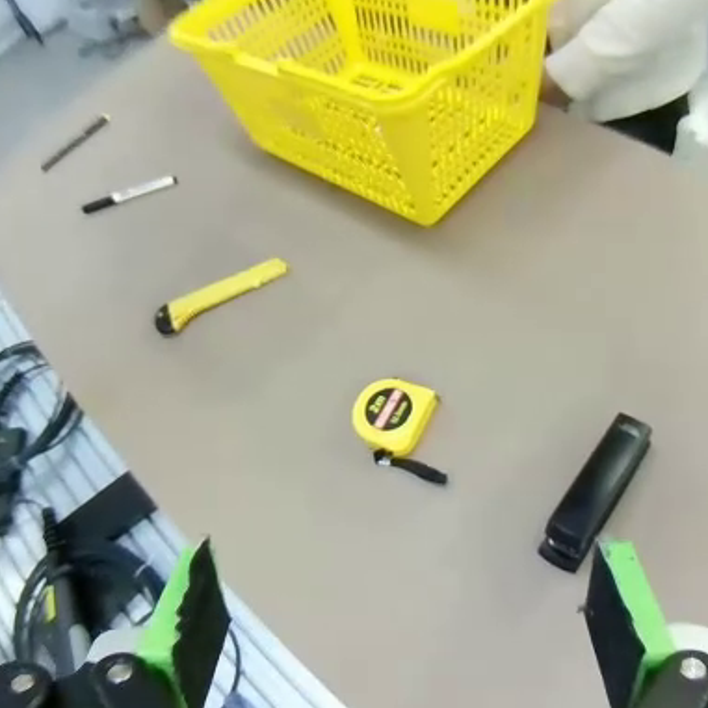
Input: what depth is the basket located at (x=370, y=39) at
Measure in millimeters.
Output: 790 millimeters
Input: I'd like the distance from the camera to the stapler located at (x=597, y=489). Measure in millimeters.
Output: 446 millimeters
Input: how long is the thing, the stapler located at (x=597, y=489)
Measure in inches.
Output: 5 inches
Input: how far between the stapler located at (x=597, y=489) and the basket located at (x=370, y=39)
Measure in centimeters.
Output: 62 centimeters
